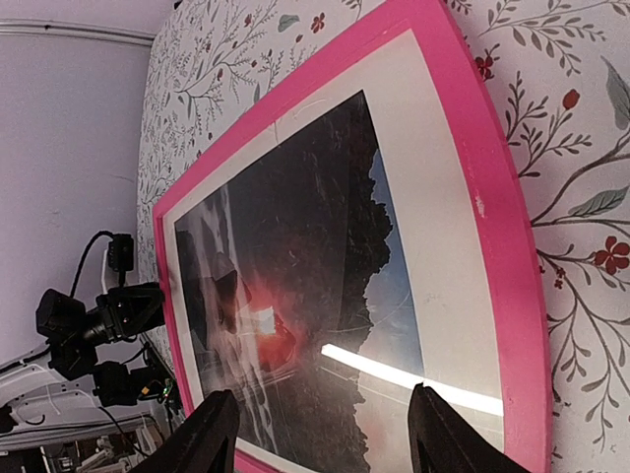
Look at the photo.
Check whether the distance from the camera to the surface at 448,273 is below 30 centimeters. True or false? True
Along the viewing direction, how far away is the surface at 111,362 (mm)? The surface at 111,362 sits about 549 millimeters away.
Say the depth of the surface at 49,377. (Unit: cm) Close to 39.0 centimeters.
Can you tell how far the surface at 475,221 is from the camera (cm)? It's about 13.8 centimeters away.
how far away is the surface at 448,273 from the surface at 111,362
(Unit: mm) I'd say 660 millimeters.
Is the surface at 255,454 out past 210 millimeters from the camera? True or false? True
